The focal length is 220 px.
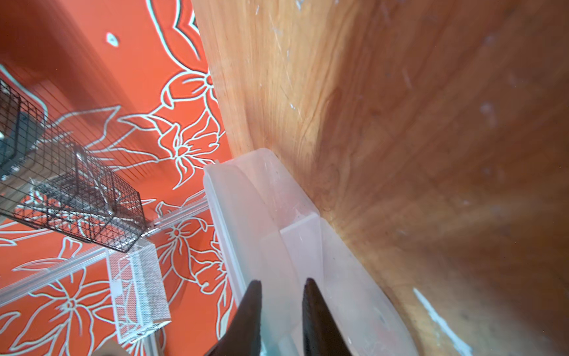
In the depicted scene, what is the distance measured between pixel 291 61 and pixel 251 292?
0.100 m

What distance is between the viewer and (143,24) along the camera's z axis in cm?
34.5

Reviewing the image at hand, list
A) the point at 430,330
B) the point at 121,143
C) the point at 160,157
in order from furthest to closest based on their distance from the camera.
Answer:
the point at 160,157
the point at 121,143
the point at 430,330

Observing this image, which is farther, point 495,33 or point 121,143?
point 121,143

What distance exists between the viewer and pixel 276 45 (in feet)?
0.389

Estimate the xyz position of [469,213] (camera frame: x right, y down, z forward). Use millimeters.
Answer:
(47, 8, 56)

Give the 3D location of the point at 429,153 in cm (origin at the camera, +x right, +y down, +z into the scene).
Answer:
(3.9, -0.6, 6.0)

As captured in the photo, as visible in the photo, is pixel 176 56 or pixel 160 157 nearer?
pixel 176 56

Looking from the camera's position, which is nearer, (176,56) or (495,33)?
(495,33)

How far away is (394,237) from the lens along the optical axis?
89 mm

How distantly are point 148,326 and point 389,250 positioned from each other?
2.545 feet

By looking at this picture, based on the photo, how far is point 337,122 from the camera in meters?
0.094

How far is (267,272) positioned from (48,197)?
426 mm

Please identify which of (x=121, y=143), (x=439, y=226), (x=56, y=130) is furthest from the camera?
(x=121, y=143)

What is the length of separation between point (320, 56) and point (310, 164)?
0.214 ft

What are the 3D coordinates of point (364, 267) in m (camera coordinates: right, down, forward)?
(0.044, 0.045, 0.124)

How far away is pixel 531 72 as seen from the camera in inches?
1.43

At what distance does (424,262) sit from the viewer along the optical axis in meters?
0.079

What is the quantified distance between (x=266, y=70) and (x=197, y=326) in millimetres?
825

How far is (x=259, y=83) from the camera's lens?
17.2 centimetres

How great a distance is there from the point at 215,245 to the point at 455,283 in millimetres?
856

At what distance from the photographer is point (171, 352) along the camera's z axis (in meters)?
0.703

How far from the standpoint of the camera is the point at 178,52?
404 millimetres
